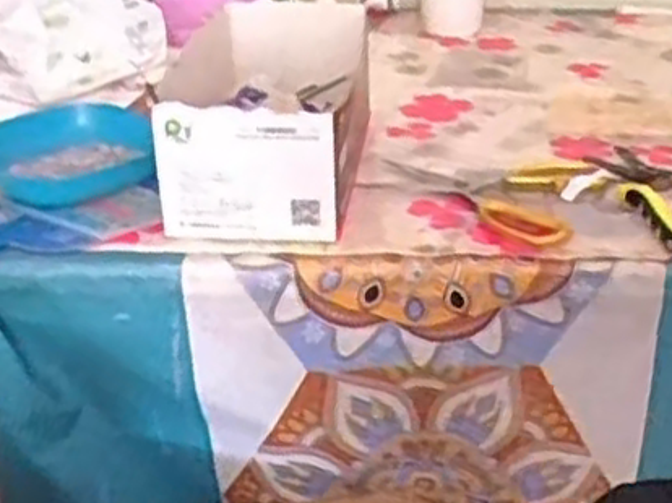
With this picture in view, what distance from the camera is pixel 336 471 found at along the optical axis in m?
0.795

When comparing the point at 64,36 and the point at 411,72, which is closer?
the point at 64,36

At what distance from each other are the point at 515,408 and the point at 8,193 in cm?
39.5

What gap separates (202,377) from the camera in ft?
2.507

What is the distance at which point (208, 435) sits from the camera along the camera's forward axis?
32.28 inches

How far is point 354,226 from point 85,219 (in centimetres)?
18.9

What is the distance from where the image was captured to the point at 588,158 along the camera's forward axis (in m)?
0.834

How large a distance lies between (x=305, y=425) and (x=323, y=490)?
0.071m

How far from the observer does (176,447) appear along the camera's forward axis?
0.830 meters

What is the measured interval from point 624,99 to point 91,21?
46.3cm

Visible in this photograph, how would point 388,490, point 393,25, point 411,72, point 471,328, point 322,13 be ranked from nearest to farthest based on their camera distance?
point 471,328 < point 388,490 < point 322,13 < point 411,72 < point 393,25

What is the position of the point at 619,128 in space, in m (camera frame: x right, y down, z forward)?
(0.234, -0.101, 0.890)

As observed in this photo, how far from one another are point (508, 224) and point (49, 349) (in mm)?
331

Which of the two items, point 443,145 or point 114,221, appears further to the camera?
point 443,145

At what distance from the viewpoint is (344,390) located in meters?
0.762

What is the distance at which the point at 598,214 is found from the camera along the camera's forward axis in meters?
0.757

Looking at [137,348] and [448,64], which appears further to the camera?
[448,64]

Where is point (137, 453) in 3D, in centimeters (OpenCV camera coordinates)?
(-15.2, 15.5, 83.0)

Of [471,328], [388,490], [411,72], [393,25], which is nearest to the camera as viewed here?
[471,328]

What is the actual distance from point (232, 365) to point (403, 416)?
12.8 cm

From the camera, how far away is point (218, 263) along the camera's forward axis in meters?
0.714

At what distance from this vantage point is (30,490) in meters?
0.837

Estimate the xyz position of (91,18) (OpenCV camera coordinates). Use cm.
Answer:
(-20.5, -19.6, 93.4)
